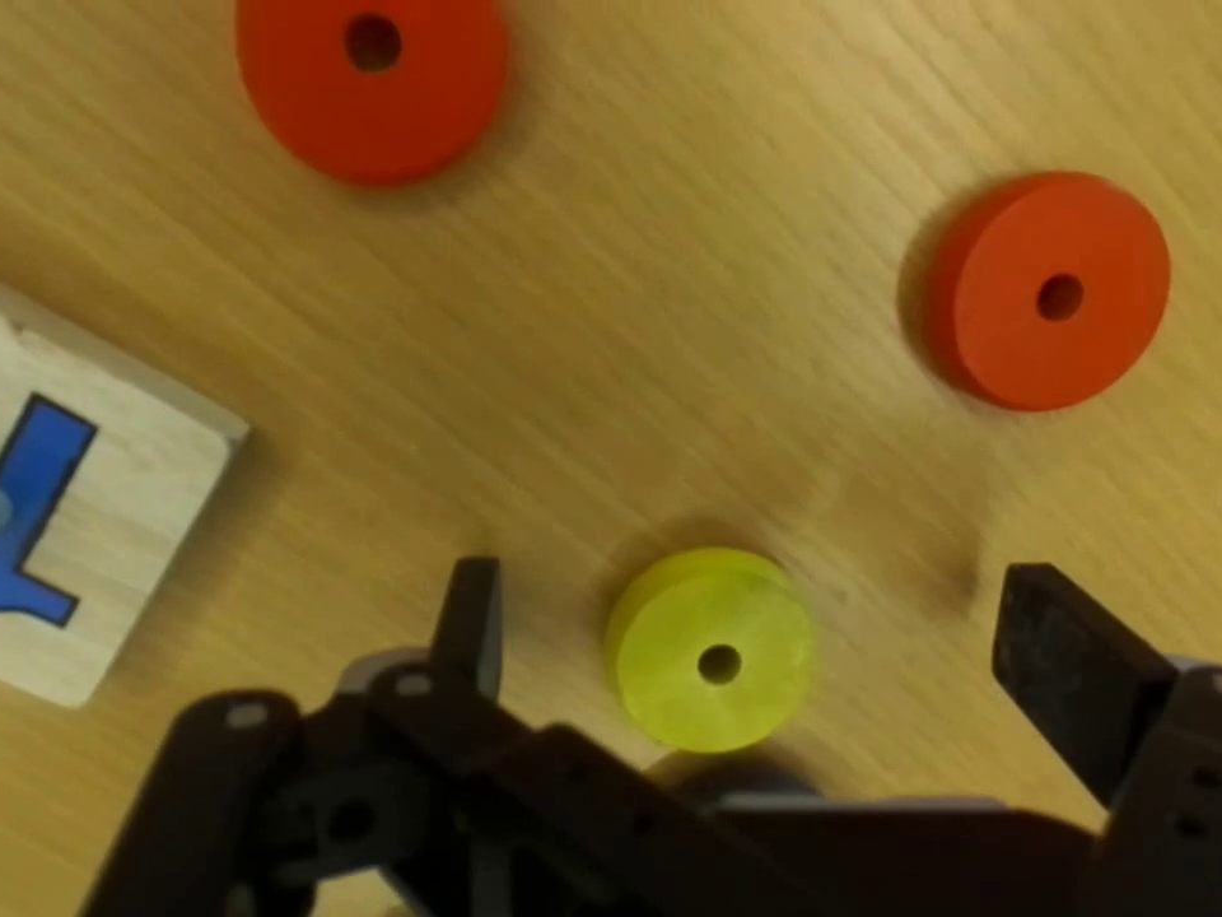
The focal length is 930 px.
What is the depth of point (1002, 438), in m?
0.16
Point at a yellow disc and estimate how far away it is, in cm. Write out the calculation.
Position in the image: (707, 628)
Edges: (607, 666), (815, 635)
Size in the image = √((815 - 607)² + (666 - 635)²) = 210 px
Physical size ≈ 3.6 cm
Depth = focal length · physical size / size in the image = 930 · 3.6 / 210 = 15.9 cm
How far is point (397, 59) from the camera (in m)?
0.13
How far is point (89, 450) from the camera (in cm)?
13.7
